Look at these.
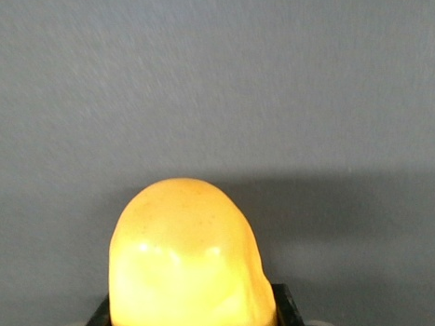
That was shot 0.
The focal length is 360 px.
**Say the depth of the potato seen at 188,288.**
117mm

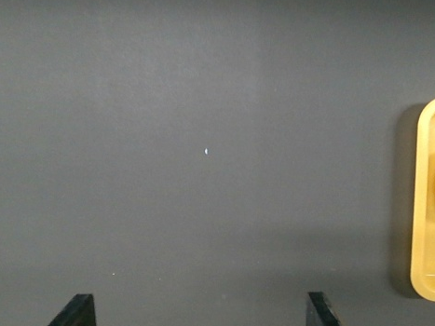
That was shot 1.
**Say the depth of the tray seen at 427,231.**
476mm

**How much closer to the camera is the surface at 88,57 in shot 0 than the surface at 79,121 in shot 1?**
346mm

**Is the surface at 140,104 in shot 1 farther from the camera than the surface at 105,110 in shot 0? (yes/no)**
yes

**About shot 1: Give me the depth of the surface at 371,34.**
470mm

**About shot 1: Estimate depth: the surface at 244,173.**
492mm

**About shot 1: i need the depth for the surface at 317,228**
489mm

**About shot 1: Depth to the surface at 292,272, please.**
495mm

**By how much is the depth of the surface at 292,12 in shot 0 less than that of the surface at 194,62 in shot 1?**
333mm

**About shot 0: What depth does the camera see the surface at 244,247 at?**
126mm

